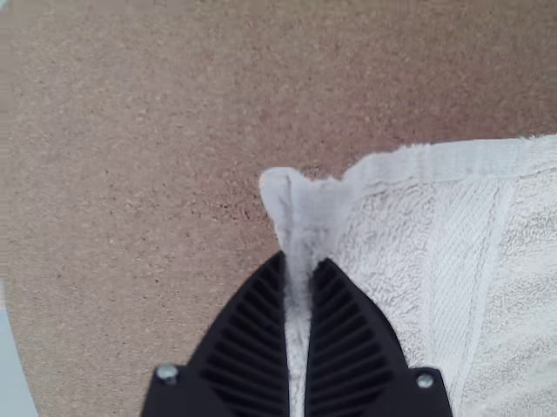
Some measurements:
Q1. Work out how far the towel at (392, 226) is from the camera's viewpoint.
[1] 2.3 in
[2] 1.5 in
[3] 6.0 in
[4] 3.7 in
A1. 3

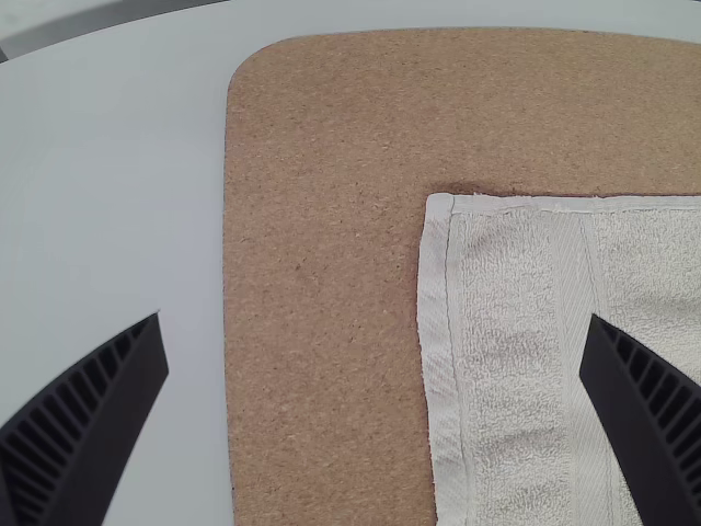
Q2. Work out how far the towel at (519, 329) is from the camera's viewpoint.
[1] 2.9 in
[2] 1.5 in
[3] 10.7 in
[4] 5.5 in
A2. 3

